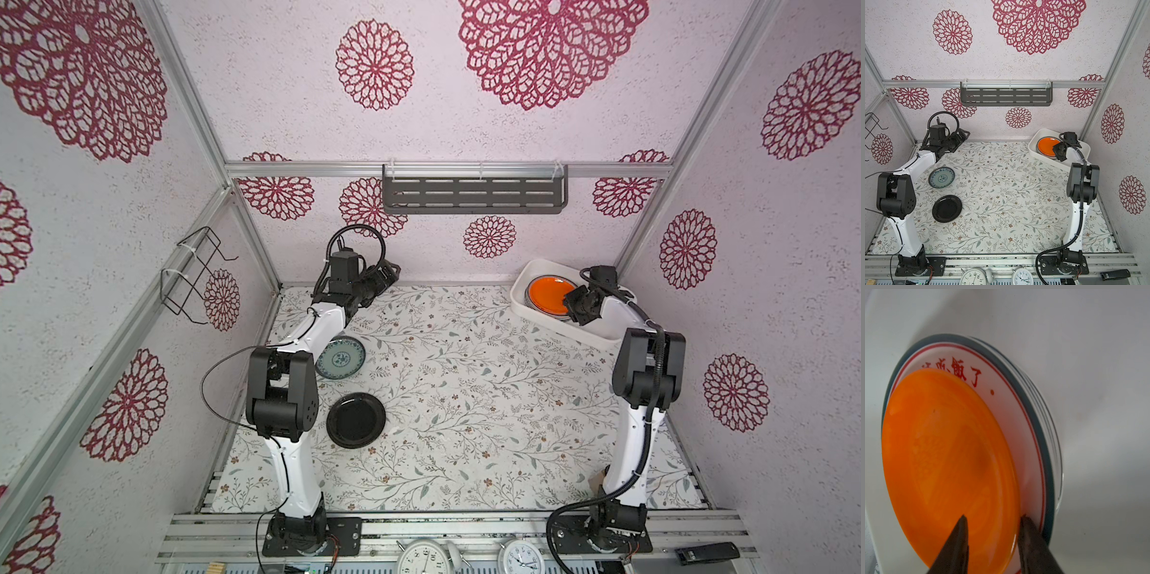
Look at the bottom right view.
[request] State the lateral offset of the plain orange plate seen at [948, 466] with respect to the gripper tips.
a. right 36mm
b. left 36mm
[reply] b
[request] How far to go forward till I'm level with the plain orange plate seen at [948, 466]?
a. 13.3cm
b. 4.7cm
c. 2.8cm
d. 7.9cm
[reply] b
